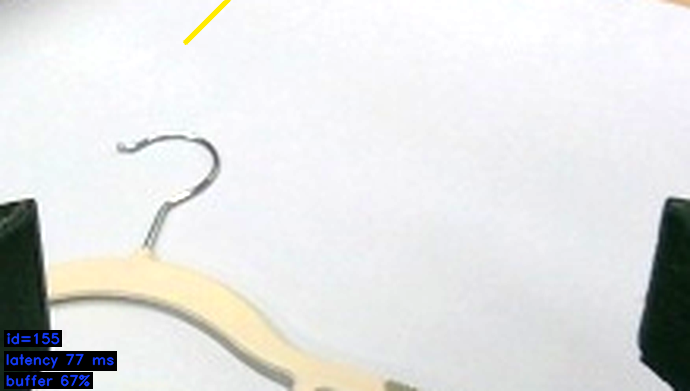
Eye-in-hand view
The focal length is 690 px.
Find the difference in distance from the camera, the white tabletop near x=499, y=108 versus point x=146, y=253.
approx. 0.073 m
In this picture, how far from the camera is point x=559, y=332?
approx. 0.253 m
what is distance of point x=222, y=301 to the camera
approx. 0.257 m
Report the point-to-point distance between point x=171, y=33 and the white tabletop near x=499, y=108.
approx. 0.193 m
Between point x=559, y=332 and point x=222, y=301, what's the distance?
approx. 0.123 m
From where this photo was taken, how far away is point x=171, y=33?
approx. 0.397 m
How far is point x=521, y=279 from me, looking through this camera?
approx. 0.269 m
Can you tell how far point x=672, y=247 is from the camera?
approx. 0.093 m
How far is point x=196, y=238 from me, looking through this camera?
approx. 0.284 m
